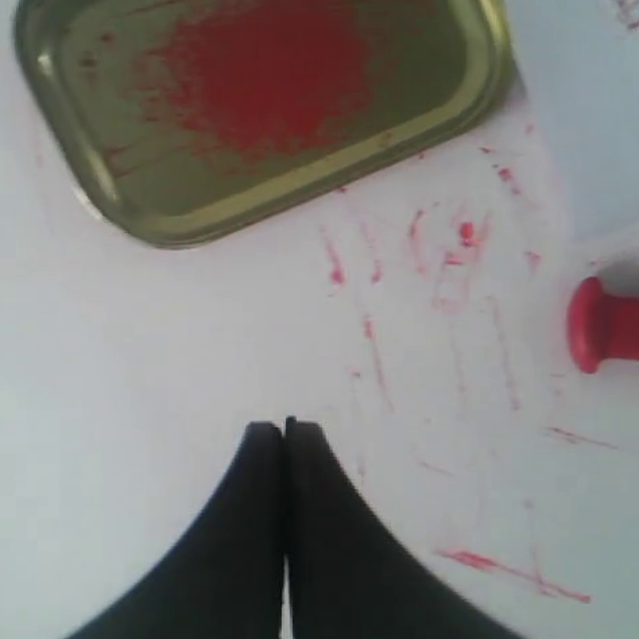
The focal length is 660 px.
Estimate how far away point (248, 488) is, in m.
0.091
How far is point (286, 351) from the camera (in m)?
0.195
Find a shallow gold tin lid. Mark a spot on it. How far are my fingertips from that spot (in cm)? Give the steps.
Where the fingertips would meet: pixel (281, 469), depth ≈ 12.0 cm
Shallow gold tin lid: pixel (201, 115), depth ≈ 18.9 cm
Forward = object depth - fingertip depth = 18.9 - 12.0 = 6.9 cm
Right of the fingertips ≈ -2.2 cm
Down from the fingertips ≈ -8.3 cm
Straight-line distance = √(forward² + right² + down²) = √(6.9² + (-2.2)² + (-8.3)²) = 11.0 cm
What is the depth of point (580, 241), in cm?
20.6
